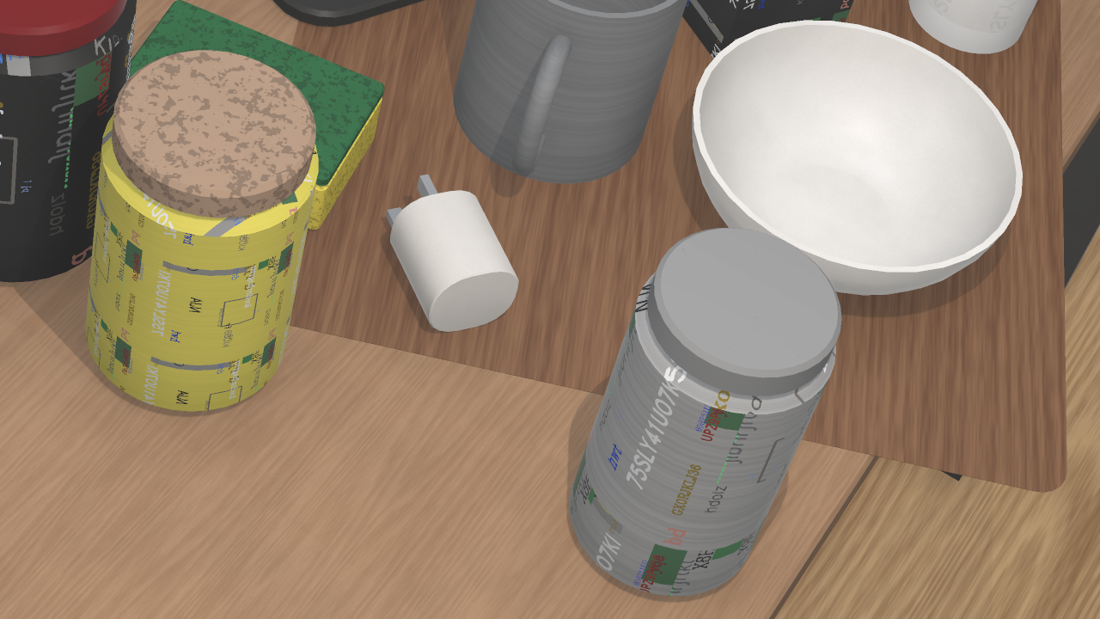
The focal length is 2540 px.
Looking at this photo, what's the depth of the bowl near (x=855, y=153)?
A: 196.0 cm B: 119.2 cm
B
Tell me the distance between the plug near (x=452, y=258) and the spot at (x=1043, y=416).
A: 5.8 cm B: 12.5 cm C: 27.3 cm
C
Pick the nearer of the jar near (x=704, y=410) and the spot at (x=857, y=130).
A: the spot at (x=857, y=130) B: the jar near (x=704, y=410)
B
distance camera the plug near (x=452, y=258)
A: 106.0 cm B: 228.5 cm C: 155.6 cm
A
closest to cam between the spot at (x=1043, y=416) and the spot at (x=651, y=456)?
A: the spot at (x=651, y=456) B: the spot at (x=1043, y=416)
A
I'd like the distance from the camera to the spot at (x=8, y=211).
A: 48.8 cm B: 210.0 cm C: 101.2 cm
C
